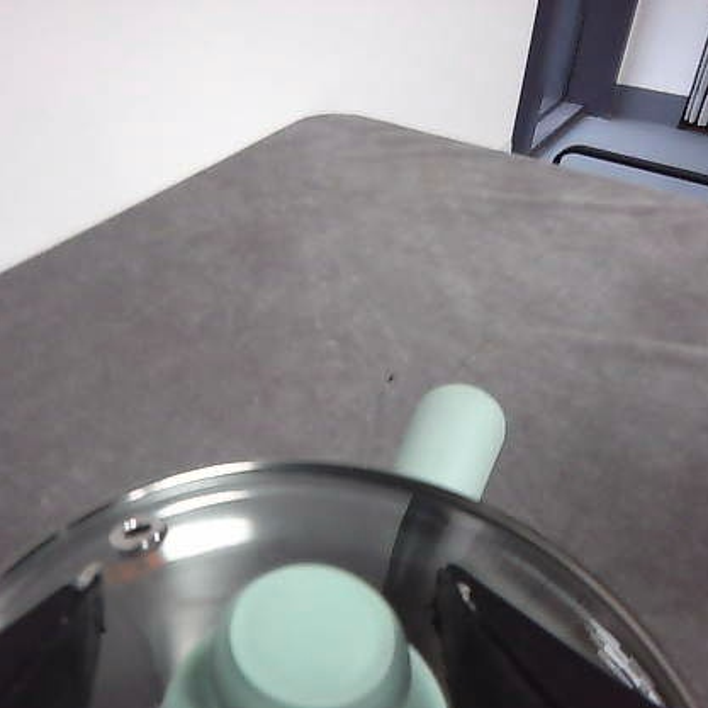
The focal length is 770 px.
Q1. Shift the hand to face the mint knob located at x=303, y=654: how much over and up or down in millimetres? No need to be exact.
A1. Right 4 mm, down 5 mm

